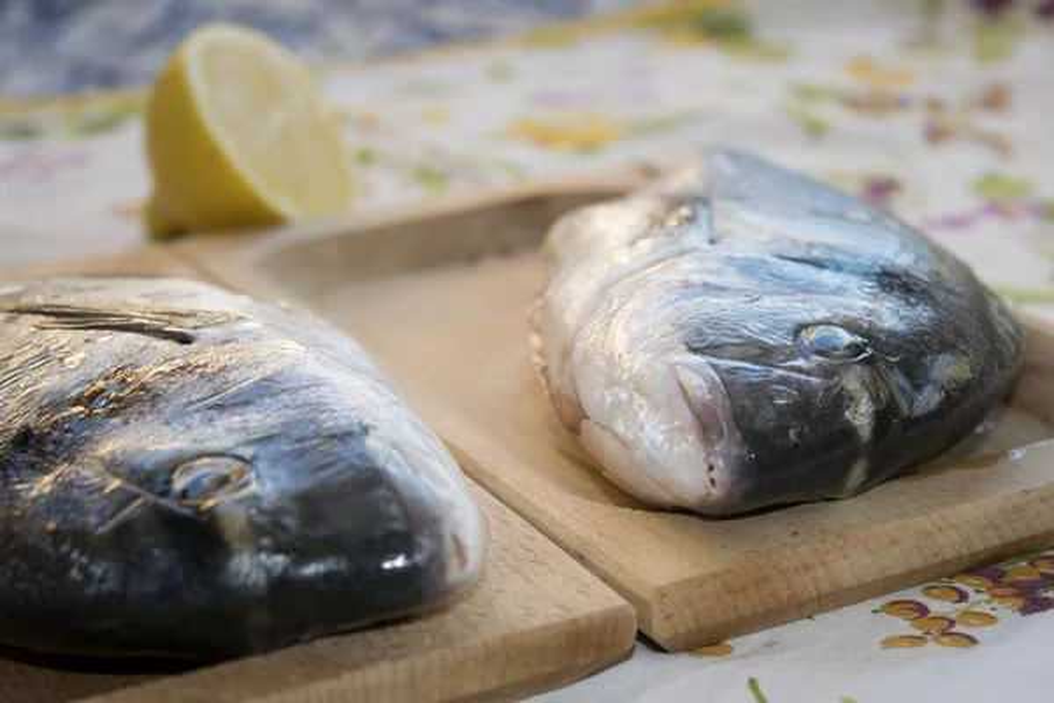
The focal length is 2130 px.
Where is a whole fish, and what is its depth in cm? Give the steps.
Location: (761, 340)
Opposite edges: (536, 315), (1017, 364)
Size in pixels = √((1017 - 536)² + (364 - 315)²) = 483 px
Actual size ≈ 9.9 cm
Depth = focal length × actual size / size in pixels = 2130 × 9.9 / 483 = 43.7 cm
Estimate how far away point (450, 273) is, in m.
0.602
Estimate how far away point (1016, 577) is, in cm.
42.7
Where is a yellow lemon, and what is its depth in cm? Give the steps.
Location: (239, 137)
Opposite edges: (171, 57), (310, 217)
Size in pixels = √((310 - 171)² + (217 - 57)²) = 212 px
Actual size ≈ 6.1 cm
Depth = focal length × actual size / size in pixels = 2130 × 6.1 / 212 = 61.3 cm
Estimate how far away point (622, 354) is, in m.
0.433
